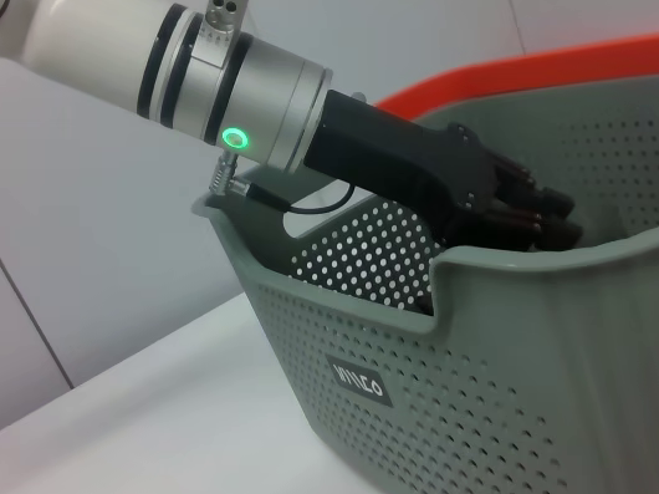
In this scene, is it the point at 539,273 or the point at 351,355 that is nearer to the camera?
the point at 539,273

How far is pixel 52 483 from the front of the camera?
64.2cm

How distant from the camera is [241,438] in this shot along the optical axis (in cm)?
59.2

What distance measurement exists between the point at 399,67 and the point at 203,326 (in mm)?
381

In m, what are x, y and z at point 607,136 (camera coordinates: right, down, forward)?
(0.186, -0.074, 0.511)

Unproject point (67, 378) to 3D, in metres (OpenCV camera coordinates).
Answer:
(-0.297, 0.150, 0.859)

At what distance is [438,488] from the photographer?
38.9 centimetres

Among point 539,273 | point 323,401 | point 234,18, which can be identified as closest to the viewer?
point 539,273

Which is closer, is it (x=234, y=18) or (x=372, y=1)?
(x=234, y=18)

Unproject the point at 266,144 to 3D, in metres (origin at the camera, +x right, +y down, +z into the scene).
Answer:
(-0.032, -0.052, 0.386)

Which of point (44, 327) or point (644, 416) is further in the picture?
point (44, 327)

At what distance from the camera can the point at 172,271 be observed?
2.918 ft

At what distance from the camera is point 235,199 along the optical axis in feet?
1.73

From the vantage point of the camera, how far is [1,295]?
81.4cm

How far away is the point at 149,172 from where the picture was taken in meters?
0.86

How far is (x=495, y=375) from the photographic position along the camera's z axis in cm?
29.5

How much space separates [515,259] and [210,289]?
689 millimetres

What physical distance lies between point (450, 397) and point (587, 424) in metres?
0.07

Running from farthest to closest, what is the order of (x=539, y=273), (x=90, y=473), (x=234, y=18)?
1. (x=90, y=473)
2. (x=234, y=18)
3. (x=539, y=273)

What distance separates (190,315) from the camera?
35.85 inches

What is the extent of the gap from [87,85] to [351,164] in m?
0.14

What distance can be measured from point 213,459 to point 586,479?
0.35 metres

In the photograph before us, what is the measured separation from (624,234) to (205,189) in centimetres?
50.0
